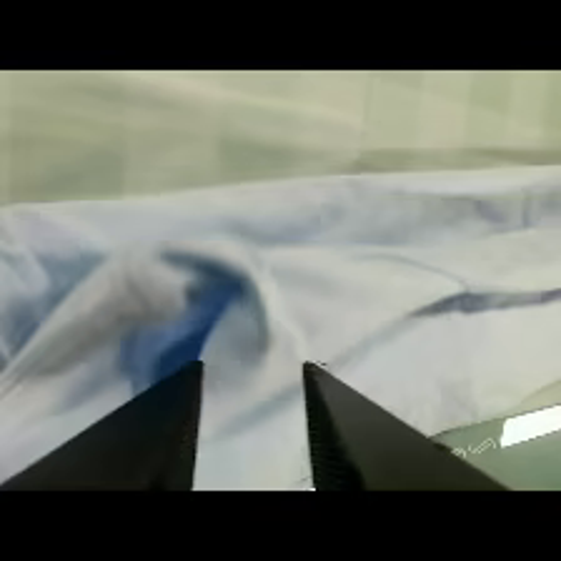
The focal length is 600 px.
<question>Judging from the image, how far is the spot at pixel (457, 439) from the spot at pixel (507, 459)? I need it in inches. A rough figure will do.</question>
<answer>Taking depth into account, the spot at pixel (457, 439) and the spot at pixel (507, 459) are 3 inches apart.</answer>
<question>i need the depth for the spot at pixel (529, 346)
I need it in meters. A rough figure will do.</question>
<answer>The estimated depth of the spot at pixel (529, 346) from the camera is 0.42 meters.</answer>
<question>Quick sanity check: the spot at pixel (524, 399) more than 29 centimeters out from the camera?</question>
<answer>yes</answer>
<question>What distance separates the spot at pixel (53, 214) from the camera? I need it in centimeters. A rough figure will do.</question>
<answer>The distance between the lens and the spot at pixel (53, 214) is 21 centimeters.</answer>
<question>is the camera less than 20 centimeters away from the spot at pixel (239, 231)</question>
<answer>no</answer>
